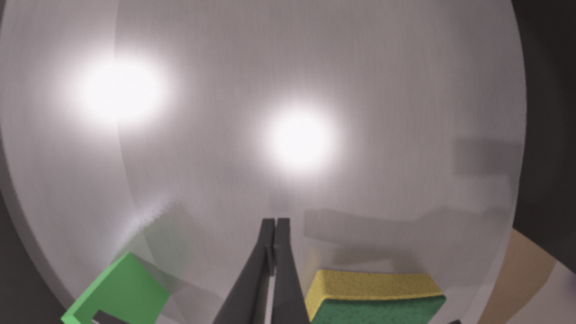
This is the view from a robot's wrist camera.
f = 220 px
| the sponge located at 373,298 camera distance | 4.3 in |
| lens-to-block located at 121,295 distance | 4.1 in |
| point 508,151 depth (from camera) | 4.5 in |
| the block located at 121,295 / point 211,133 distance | 5.5 in |
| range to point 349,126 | 4.4 in |
